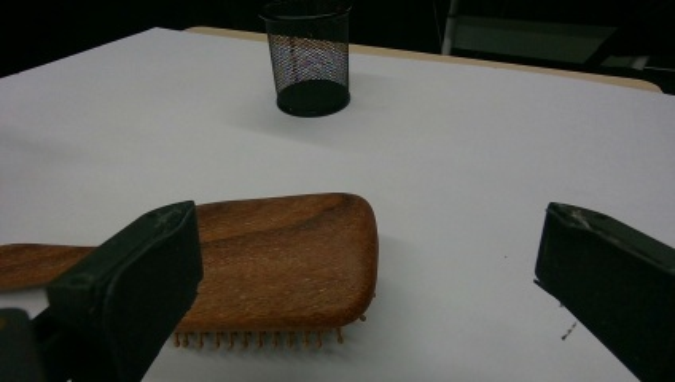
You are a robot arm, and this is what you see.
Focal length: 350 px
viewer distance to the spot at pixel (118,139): 0.340 m.
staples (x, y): Not in view.
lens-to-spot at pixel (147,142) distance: 0.335 m.
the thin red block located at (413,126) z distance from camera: Not in frame.
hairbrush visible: Yes.
